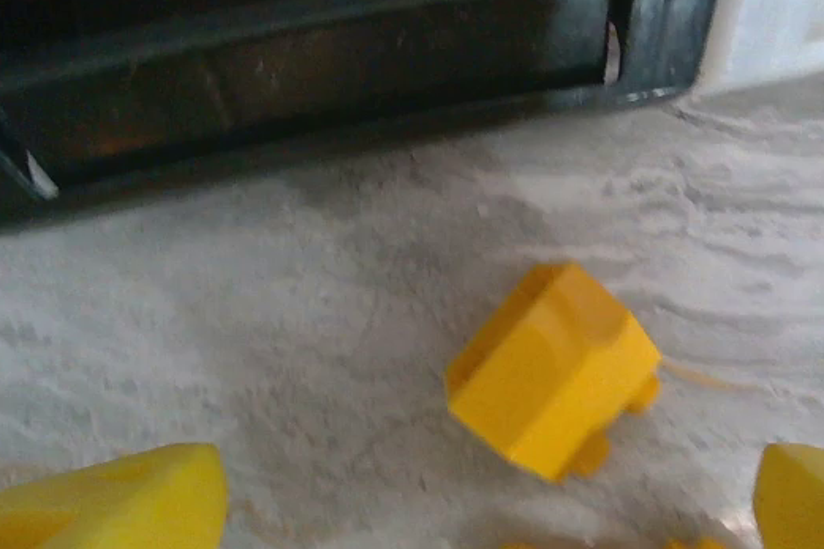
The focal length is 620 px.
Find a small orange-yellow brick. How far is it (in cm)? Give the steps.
Position in the image: (552, 369)
Opposite edges: (493, 450), (618, 303)
Span in the image = √((618 − 493)² + (450 − 303)²) = 193 px
Real span ≈ 3.1 cm
Depth = focal length × real span ÷ span in the image = 620 × 3.1 ÷ 193 = 10.0 cm
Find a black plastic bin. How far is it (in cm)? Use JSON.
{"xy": [317, 62], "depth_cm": 8.9}
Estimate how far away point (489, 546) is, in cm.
13.0
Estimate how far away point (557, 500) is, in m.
0.132
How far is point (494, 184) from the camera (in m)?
0.133
